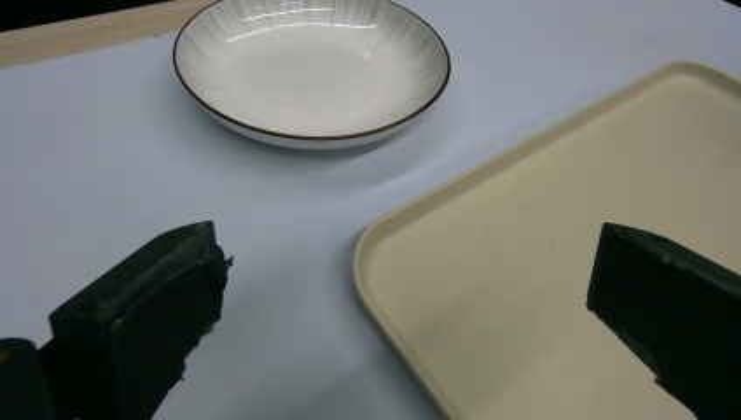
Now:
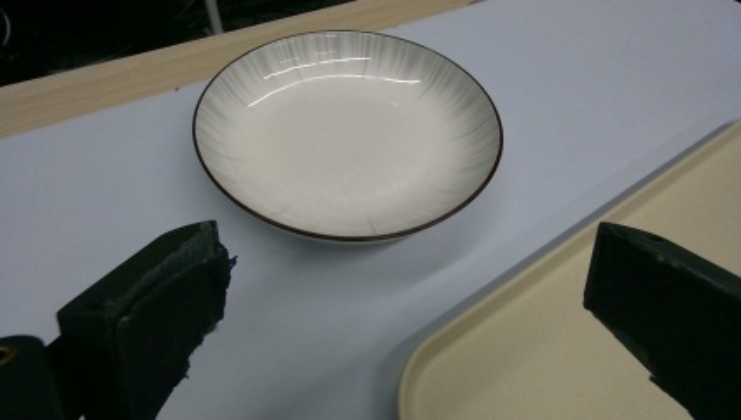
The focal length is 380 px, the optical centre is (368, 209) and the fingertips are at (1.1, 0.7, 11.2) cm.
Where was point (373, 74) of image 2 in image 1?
[339, 22]
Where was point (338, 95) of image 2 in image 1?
[307, 40]
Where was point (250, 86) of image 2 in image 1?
[225, 28]
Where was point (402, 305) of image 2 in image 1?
[361, 202]
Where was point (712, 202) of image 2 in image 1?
[630, 134]
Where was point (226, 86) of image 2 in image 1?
[203, 26]
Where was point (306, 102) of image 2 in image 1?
[278, 45]
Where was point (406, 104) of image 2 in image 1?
[369, 48]
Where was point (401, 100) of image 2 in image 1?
[364, 45]
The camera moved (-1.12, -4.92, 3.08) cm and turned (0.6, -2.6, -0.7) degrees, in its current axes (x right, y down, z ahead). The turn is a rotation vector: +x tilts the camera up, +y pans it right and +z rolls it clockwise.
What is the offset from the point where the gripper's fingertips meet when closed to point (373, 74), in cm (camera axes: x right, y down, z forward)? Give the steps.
In image 1: (339, 22)
Lens distortion: small
Corrected for the turn = (339, 22) rotated by (-0.6, 2.6, 0.7) degrees = (359, 27)
Disparity in y = 27 - 74 = -47 px
Pixels from centre = 27 - 209 = -182 px
Depth = (focal length * move down - pixels from centre * move ahead) / disparity = (380 * (-4.92) - (-182) * 3.08) / (-47) = (-1869.6 - (-560.56)) / (-47) = -1309.04 / (-47) = 27.9 cm
Right of the camera = (x - centre x) * depth / focal length = (373 - 368) * 27.9 / 380 = 0.4 cm
Down from the camera = (y - centre y) * depth / focal length = (74 - 209) * 27.9 / 380 = -9.9 cm
From the fingertips = (right, down, depth) - fingertips = (0.4, -9.9, 27.9) - (1.1, 0.7, 11.2) = (-0.7, -10.6, 16.7) cm
If I closed now, would that point be between the fingertips? no
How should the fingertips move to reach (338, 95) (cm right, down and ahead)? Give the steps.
In image 1: (307, 40)
Lens distortion: small
Corrected for the turn = (307, 40) rotated by (-0.6, 2.6, 0.7) degrees = (327, 45)
Disparity in y = 45 - 95 = -50 px
Pixels from centre = 45 - 209 = -164 px
Depth = (focal length * move down - pixels from centre * move ahead) / disparity = (380 * (-4.92) - (-164) * 3.08) / (-50) = (-1869.6 - (-505.12)) / (-50) = -1364.48 / (-50) = 27.3 cm
Right of the camera = (x - centre x) * depth / focal length = (338 - 368) * 27.3 / 380 = -2.2 cm
Down from the camera = (y - centre y) * depth / focal length = (95 - 209) * 27.3 / 380 = -8.2 cm
From the fingertips = (right, down, depth) - fingertips = (-2.2, -8.2, 27.3) - (1.1, 0.7, 11.2) = (-3.3, -8.9, 16.1) cm
If I closed now, would that point be between the fingertips? no
